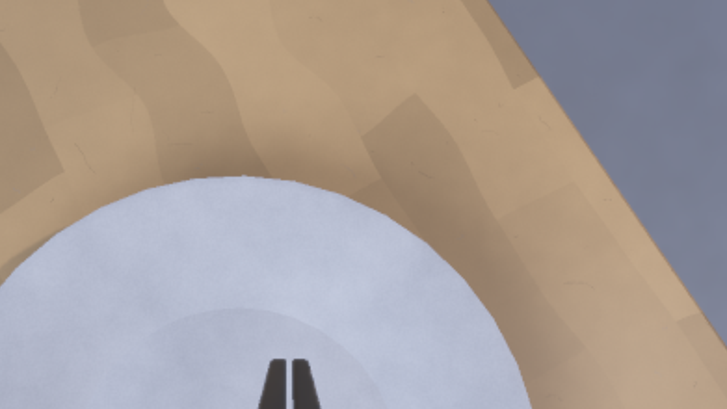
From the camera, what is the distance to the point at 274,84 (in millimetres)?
364

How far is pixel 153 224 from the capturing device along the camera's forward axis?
319 millimetres

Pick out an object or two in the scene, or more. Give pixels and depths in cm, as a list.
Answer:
- plate [168, 378]: 31.7 cm

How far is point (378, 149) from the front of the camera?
0.36 meters

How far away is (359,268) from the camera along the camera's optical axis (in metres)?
0.33

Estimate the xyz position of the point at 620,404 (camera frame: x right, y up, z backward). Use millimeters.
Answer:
(91, -71, -338)

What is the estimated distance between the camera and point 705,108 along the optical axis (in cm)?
114.5

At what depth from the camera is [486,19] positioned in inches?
15.15

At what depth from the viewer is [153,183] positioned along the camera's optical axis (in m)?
0.34

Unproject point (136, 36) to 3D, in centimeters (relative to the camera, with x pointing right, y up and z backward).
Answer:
(-8.9, 6.6, -36.4)

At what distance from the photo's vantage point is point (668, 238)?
1083 millimetres
